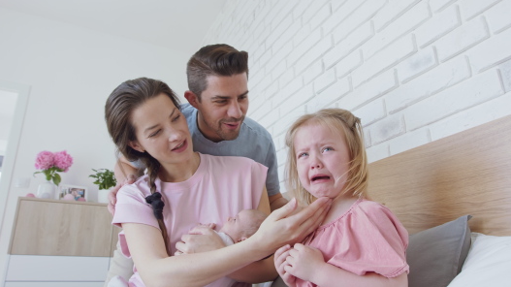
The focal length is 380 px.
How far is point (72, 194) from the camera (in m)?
3.504
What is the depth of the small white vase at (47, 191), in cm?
334.0
